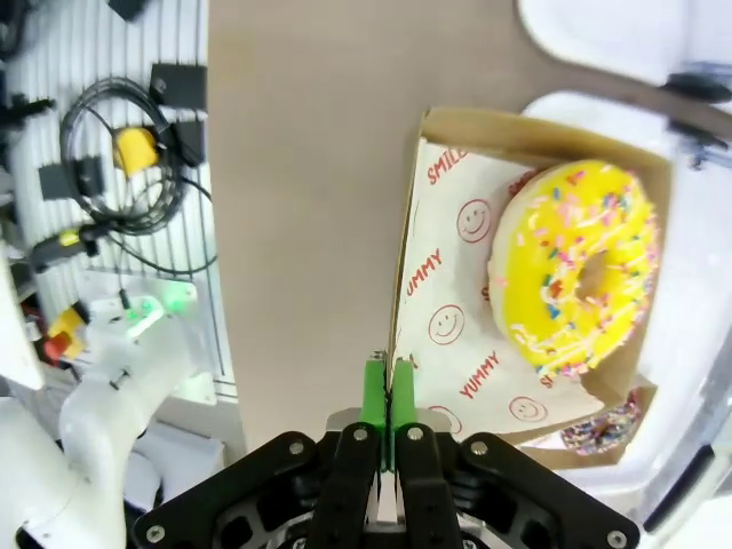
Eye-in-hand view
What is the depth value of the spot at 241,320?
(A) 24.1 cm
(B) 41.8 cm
(B) 41.8 cm
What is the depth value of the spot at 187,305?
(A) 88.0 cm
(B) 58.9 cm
(B) 58.9 cm
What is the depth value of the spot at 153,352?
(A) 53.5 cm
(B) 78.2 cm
(A) 53.5 cm
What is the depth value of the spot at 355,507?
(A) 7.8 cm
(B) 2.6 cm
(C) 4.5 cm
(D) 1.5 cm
(A) 7.8 cm
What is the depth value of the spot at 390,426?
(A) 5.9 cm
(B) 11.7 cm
(B) 11.7 cm
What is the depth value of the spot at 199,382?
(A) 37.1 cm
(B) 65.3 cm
(B) 65.3 cm
